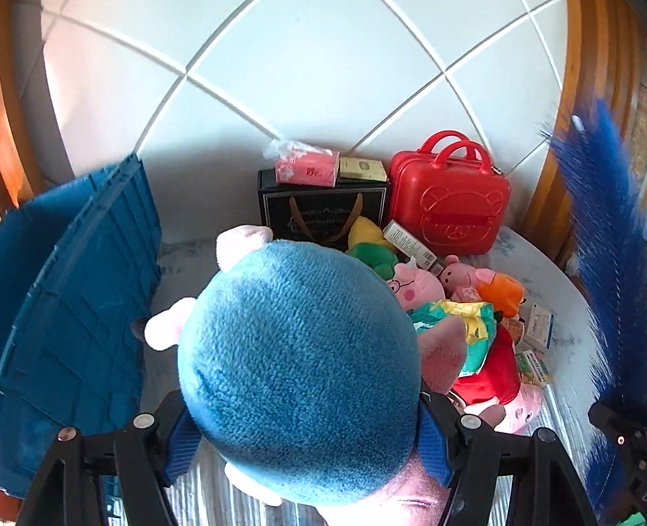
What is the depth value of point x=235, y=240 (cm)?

10.3 centimeters

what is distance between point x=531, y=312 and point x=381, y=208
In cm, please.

43.3 centimeters

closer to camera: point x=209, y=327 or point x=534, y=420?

point x=209, y=327

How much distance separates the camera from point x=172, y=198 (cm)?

64.2 centimeters

